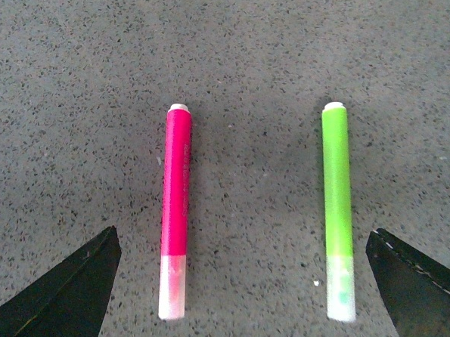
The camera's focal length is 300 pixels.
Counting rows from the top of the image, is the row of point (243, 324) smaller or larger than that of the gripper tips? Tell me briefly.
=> The row number is larger for point (243, 324).
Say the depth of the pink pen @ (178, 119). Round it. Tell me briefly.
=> It's roughly 19 centimetres from the lens.
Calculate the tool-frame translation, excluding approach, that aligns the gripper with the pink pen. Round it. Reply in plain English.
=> Needs 3 centimetres left and 0 centimetres up to point at the pink pen.
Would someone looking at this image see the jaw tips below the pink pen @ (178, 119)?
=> Yes.
